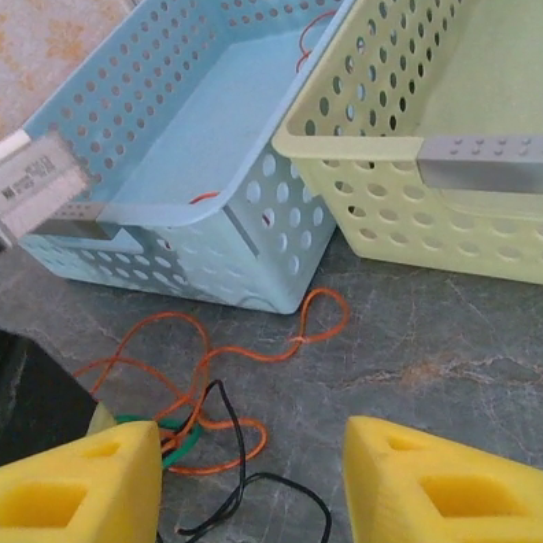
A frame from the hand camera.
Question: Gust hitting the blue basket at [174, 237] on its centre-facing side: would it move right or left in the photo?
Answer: left

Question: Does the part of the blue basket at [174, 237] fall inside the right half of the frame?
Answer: no

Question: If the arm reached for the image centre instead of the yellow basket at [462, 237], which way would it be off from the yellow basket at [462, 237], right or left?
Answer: left

